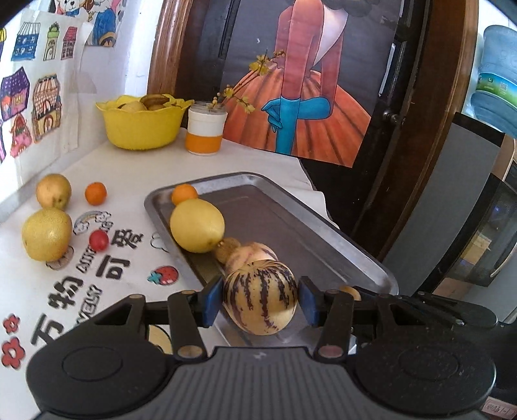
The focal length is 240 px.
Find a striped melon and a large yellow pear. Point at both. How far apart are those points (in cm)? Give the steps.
Striped melon: pixel (261, 292), depth ≈ 13.1 cm
Large yellow pear: pixel (196, 220), depth ≈ 23.0 cm
Difference across the image ≈ 7.6 cm
Depth difference = 23.0 − 13.1 = 9.9 cm
Distance = √(difference across the image² + depth difference²) = √(7.6² + 9.9²) = 12.5 cm
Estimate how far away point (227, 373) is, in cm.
4.8
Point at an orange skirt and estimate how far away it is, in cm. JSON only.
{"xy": [332, 139], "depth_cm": 87.2}
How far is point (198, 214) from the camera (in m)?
0.232
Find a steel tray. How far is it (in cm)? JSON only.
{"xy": [259, 210], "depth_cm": 34.2}
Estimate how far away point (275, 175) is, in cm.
47.5
